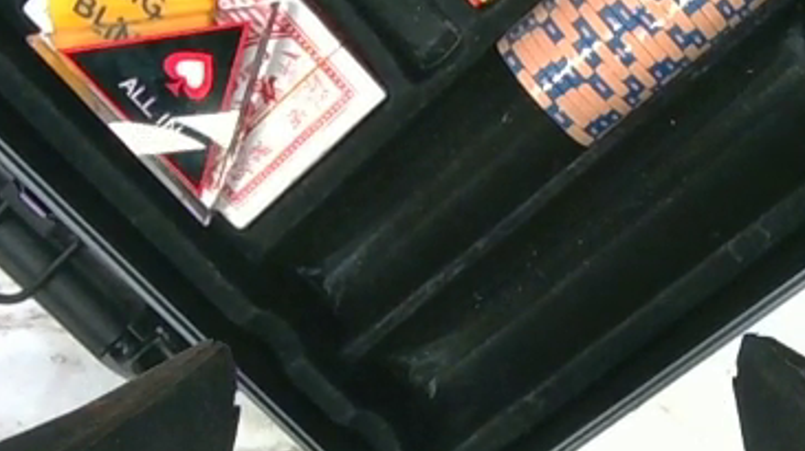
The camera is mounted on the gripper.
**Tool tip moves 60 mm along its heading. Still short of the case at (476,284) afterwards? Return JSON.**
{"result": true}

